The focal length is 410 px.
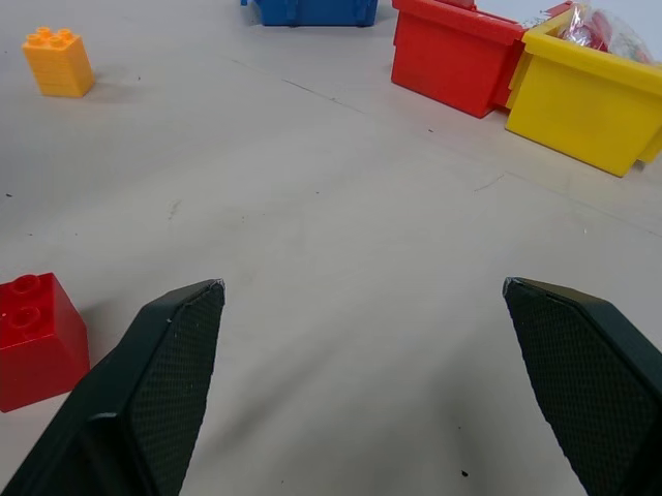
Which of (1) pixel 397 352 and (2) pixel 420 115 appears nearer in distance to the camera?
(1) pixel 397 352

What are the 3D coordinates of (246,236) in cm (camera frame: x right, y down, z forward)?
(-4.4, -0.6, 23.0)

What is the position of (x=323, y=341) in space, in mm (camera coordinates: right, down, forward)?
(-1, 42, 184)

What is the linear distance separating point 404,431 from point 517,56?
1.114ft

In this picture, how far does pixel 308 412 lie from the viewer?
0.517ft

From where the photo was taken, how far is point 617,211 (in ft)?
0.973

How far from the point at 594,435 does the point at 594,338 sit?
16mm

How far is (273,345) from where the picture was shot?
180 millimetres

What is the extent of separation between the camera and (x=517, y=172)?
324 millimetres

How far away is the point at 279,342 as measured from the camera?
181 millimetres

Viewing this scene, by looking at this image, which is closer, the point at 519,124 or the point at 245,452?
the point at 245,452

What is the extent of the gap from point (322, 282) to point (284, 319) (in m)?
0.030

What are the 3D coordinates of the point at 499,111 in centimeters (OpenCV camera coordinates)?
(17.0, -13.4, 40.4)

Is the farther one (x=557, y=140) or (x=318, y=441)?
(x=557, y=140)

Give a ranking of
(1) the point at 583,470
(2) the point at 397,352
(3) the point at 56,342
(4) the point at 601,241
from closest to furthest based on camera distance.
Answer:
(1) the point at 583,470 → (3) the point at 56,342 → (2) the point at 397,352 → (4) the point at 601,241

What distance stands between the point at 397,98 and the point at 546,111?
0.433ft

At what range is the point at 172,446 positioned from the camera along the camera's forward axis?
69 mm

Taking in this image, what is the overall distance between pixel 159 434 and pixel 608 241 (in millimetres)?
295

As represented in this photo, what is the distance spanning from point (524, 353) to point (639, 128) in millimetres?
315

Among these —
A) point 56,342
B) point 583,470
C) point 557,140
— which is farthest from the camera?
point 557,140

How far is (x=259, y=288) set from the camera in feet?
0.667

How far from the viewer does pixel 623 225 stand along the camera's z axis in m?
0.283

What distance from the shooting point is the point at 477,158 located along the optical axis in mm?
334
